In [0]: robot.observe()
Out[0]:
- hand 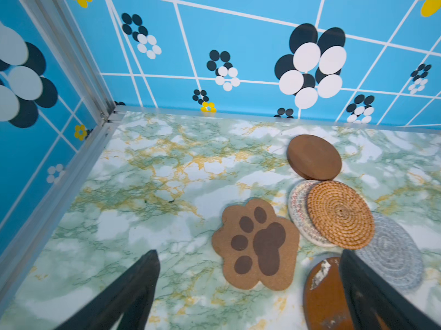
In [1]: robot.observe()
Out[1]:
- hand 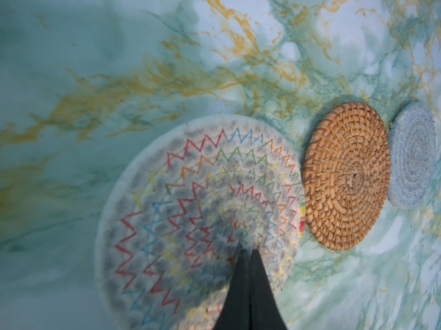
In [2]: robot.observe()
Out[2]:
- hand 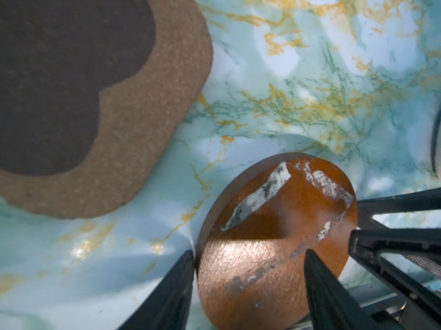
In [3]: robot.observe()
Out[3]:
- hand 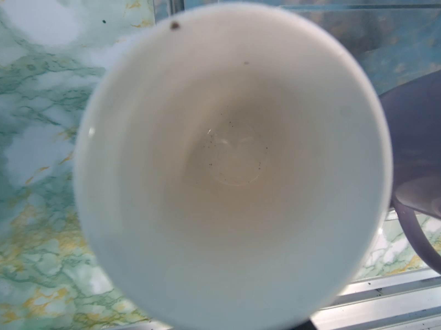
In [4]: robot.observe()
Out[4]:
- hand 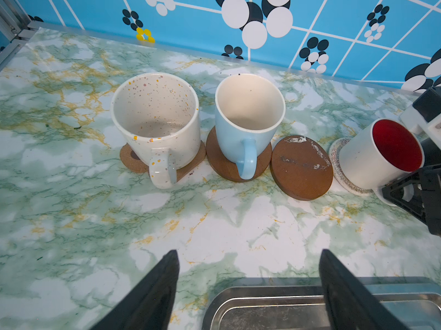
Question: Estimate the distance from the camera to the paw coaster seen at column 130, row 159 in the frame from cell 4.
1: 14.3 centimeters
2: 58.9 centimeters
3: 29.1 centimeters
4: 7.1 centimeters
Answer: 3

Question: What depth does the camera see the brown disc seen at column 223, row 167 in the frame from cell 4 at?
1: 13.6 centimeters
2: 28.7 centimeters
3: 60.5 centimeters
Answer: 2

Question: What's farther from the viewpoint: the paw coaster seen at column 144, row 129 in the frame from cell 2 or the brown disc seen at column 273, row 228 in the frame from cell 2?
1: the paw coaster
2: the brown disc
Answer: 2

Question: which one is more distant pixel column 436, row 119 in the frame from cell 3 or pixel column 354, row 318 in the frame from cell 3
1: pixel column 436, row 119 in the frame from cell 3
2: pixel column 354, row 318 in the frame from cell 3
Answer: 2

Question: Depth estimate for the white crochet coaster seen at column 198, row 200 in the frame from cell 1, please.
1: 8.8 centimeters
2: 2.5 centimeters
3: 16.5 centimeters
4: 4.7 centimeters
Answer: 1

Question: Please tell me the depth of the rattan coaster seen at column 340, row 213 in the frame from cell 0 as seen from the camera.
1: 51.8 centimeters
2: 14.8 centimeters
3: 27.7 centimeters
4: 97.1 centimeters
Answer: 3

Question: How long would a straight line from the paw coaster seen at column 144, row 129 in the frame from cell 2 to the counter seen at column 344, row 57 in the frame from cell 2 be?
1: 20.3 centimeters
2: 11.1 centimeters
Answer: 2

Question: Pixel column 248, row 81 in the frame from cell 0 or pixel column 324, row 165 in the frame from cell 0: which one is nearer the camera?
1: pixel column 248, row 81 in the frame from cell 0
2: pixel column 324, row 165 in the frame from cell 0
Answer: 2

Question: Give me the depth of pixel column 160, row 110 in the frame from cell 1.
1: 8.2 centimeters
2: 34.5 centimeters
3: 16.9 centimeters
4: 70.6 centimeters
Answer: 1

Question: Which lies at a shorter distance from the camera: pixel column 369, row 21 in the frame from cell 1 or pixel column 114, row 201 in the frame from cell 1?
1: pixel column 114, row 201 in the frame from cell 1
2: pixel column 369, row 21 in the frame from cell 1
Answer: 1

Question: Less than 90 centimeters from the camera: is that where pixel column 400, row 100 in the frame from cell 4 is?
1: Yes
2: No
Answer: 1

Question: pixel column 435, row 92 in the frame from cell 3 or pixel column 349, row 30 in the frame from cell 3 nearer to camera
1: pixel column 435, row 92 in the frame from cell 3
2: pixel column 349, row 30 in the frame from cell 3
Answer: 1

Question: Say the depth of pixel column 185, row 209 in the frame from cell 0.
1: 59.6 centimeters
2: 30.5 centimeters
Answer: 2

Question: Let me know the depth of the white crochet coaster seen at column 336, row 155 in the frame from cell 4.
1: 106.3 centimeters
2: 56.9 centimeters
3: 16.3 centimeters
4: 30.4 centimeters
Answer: 4

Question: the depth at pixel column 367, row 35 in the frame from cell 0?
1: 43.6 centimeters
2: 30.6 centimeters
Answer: 2

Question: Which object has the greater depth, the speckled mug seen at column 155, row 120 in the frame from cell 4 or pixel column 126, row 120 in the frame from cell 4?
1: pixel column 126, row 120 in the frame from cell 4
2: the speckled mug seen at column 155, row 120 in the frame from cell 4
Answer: 2

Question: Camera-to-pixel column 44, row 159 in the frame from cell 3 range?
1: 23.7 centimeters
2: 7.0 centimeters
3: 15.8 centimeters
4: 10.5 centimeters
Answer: 3

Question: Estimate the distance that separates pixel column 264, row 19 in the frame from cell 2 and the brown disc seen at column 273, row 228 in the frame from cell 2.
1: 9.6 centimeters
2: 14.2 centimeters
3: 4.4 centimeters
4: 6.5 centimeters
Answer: 1

